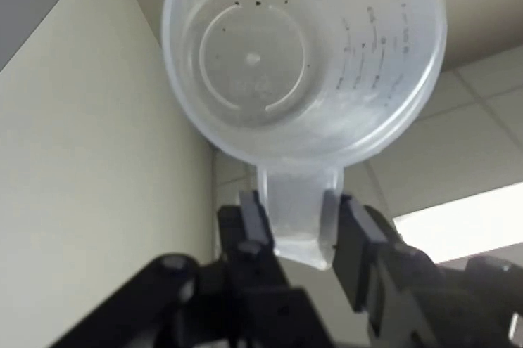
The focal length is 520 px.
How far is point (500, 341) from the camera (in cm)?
8.9
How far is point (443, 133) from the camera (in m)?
3.193
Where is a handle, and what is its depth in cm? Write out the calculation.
Location: (300, 197)
Endpoints: (299, 174), (299, 262)
Size in the image = 262 − 174 = 88 px
Physical size ≈ 3.1 cm
Distance from the camera = focal length × physical size / size in the image = 520 × 3.1 / 88 = 18.3 cm
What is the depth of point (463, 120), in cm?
319.9
